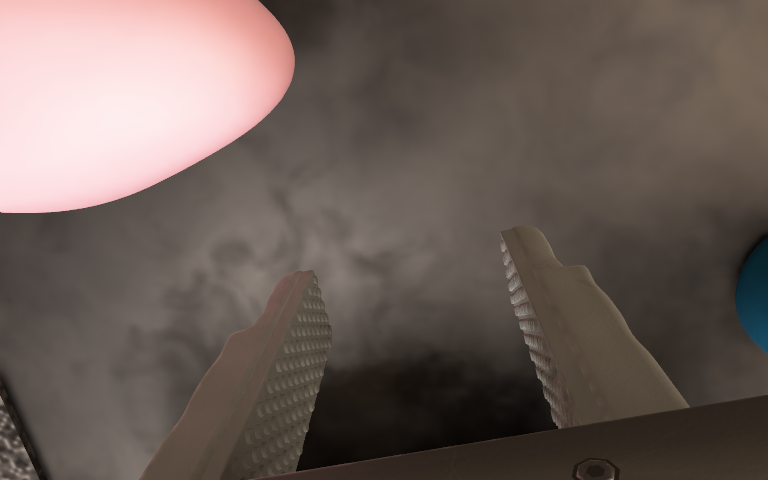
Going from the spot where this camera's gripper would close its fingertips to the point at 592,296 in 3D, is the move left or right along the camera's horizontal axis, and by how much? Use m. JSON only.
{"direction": "right", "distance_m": 0.033}

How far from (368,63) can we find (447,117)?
0.125ft

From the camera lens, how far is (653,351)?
274 mm

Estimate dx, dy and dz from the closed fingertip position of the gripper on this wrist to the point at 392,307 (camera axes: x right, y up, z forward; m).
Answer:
(-0.005, -0.016, 0.089)

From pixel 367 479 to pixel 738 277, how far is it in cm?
24.4

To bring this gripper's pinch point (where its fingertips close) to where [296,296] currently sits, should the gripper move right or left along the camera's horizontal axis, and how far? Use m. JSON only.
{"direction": "left", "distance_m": 0.033}

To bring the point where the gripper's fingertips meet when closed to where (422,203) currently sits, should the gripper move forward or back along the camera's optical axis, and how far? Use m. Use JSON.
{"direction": "forward", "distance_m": 0.073}

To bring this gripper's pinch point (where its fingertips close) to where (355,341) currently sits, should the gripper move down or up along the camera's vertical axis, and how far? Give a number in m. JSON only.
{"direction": "down", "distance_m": 0.032}

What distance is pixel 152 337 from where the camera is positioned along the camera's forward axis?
285mm

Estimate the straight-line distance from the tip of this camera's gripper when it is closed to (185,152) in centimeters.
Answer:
8.0

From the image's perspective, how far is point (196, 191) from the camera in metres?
0.261

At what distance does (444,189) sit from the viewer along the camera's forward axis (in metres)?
0.256

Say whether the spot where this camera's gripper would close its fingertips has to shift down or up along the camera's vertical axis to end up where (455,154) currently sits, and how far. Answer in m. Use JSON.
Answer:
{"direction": "up", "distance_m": 0.049}

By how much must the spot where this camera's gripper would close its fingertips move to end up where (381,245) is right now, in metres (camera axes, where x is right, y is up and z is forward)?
(-0.010, 0.012, 0.080)

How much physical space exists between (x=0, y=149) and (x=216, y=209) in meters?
0.096

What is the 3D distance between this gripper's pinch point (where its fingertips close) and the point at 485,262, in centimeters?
8.7

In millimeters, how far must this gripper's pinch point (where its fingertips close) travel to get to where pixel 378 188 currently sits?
81

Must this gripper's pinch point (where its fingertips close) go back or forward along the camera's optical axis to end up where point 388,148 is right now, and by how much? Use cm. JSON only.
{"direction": "forward", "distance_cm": 6.6}

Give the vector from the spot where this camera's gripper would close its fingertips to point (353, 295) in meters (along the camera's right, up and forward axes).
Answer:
(-0.023, -0.011, 0.088)

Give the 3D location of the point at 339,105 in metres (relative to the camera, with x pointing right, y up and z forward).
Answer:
(-0.018, 0.054, 0.247)
